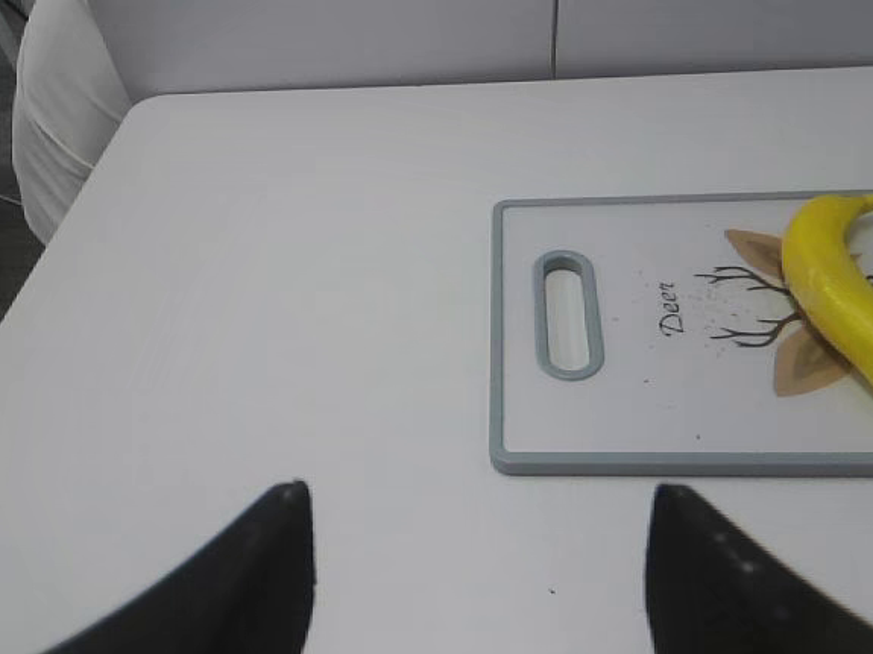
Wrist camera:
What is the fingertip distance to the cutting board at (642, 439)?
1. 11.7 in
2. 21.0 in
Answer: 1
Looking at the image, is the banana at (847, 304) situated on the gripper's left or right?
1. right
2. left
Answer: 1
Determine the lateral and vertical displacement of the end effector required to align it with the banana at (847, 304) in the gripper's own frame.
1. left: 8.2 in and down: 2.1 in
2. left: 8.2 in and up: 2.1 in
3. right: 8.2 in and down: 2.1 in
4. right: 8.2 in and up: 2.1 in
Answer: 3
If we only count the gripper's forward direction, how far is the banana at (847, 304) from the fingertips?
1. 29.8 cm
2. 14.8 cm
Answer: 1
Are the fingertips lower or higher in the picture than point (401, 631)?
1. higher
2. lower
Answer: 1
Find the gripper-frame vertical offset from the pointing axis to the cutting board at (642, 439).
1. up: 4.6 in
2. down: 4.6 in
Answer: 2
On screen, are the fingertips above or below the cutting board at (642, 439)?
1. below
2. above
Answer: 1
